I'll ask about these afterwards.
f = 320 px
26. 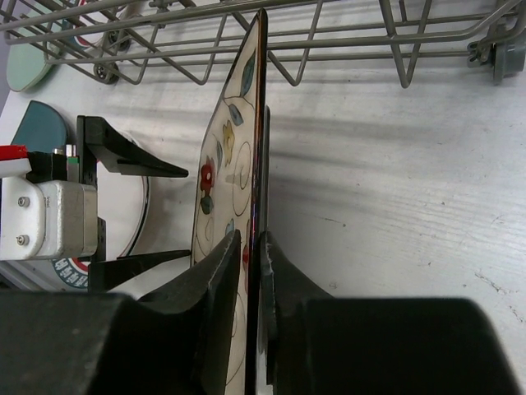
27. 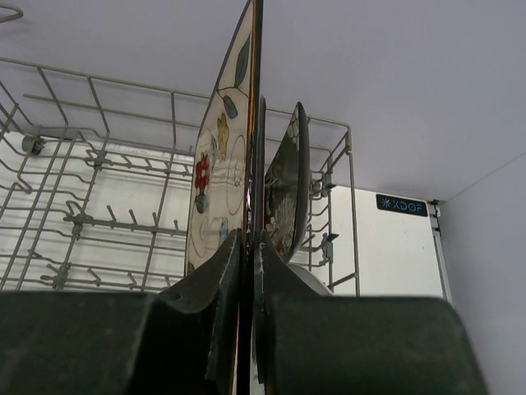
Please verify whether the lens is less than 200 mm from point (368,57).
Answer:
No.
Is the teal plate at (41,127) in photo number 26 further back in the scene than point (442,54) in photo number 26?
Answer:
Yes.
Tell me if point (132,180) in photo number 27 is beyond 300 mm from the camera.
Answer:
Yes.
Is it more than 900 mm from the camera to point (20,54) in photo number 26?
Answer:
No.
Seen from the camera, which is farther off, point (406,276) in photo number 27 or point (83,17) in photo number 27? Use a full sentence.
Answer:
Between point (406,276) in photo number 27 and point (83,17) in photo number 27, the object deeper in the scene is point (406,276) in photo number 27.
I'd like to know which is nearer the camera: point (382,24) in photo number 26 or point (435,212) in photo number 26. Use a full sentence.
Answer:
Looking at point (382,24) in photo number 26 and point (435,212) in photo number 26, the camera sits closer to point (435,212) in photo number 26.
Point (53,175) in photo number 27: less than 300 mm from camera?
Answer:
No.
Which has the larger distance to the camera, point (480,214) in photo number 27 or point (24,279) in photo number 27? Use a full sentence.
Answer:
Of point (480,214) in photo number 27 and point (24,279) in photo number 27, the one with the larger depth is point (480,214) in photo number 27.
